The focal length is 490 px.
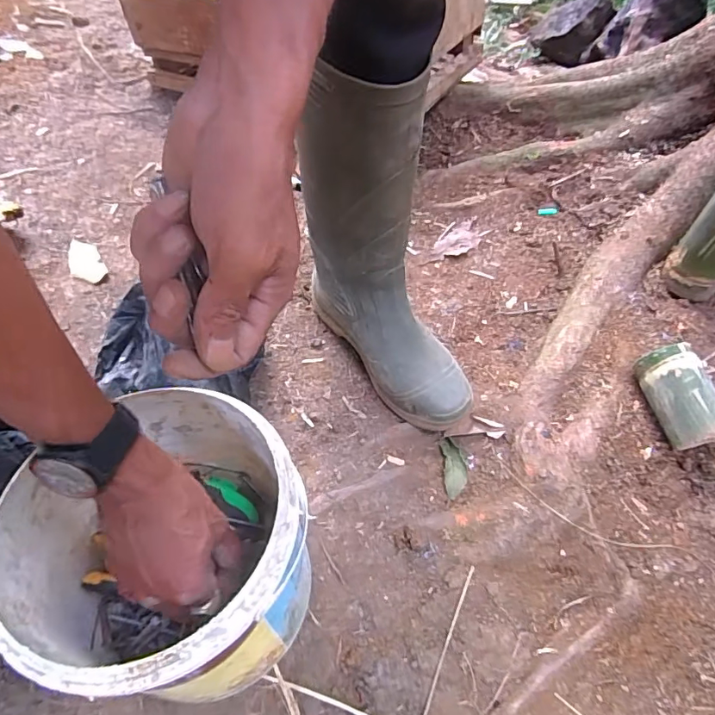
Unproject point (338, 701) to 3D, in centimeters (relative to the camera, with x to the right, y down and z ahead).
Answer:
(-1.5, 28.1, 40.3)

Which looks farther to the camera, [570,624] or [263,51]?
[570,624]

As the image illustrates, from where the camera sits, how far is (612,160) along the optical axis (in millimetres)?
783

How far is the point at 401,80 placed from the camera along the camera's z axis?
0.35 meters

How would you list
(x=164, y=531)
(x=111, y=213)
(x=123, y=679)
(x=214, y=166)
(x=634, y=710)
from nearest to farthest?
(x=214, y=166), (x=123, y=679), (x=164, y=531), (x=634, y=710), (x=111, y=213)

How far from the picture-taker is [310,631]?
43.4 centimetres

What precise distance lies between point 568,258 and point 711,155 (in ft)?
0.69

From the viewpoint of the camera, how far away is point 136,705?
0.40m

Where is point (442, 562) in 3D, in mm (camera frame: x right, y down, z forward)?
(81, 195, 471)

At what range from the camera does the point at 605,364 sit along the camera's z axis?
558 millimetres

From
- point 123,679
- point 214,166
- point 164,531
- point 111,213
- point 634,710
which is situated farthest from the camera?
point 111,213

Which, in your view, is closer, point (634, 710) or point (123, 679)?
point (123, 679)

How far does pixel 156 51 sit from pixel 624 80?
0.84 m

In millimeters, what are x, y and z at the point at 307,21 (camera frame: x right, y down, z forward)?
(-21, -144, 213)

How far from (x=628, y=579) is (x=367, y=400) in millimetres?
312

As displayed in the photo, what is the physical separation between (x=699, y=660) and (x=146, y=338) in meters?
0.60

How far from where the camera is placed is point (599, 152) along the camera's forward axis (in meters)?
0.80

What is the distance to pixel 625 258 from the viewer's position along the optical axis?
0.63 metres

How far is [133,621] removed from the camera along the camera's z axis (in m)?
0.40

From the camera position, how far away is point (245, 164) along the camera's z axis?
207mm

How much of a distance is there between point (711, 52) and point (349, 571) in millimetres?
869

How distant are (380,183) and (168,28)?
74.6cm

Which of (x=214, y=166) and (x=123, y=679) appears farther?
(x=123, y=679)
